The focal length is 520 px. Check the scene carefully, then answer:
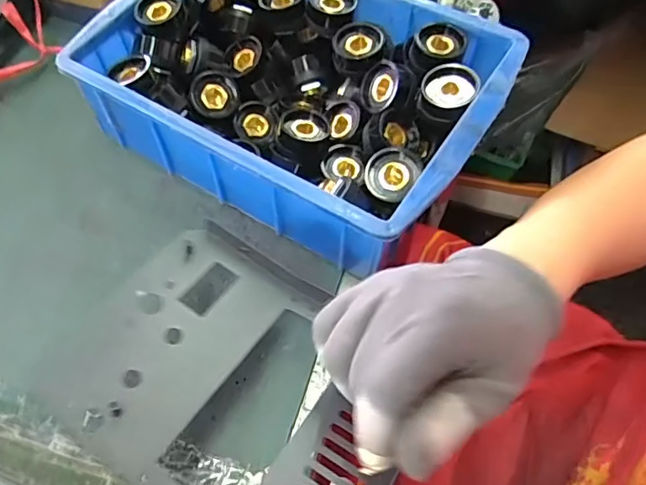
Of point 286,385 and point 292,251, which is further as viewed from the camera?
point 292,251

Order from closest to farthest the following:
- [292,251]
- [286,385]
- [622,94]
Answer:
[286,385] < [292,251] < [622,94]

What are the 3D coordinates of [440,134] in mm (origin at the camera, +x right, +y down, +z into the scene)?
(85, -80, 405)

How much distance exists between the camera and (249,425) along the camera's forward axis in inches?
12.82

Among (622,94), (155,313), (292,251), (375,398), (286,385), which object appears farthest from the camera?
(622,94)

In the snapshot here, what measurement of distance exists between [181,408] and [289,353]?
0.089m

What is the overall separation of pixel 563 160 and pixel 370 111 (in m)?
0.965

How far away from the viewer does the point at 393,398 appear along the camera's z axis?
203 mm

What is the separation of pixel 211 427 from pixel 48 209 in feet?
0.738

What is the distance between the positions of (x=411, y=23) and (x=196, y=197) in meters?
0.215

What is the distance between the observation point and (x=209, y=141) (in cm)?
33.8

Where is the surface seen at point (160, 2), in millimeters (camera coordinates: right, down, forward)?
(-133, -194, 418)

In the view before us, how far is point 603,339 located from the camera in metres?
0.536

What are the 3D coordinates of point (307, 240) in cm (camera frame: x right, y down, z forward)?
(-1.3, -0.1, 38.2)

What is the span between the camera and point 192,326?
306 millimetres

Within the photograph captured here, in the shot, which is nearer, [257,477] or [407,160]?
[257,477]

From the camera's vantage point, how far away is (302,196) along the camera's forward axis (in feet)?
1.049

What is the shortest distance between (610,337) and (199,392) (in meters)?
0.425

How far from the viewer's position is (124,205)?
40.9 cm

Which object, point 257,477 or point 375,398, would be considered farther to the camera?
point 257,477

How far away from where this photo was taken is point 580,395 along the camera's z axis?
1.607 feet

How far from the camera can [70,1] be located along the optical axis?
1.649ft

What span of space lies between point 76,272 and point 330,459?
0.239 metres
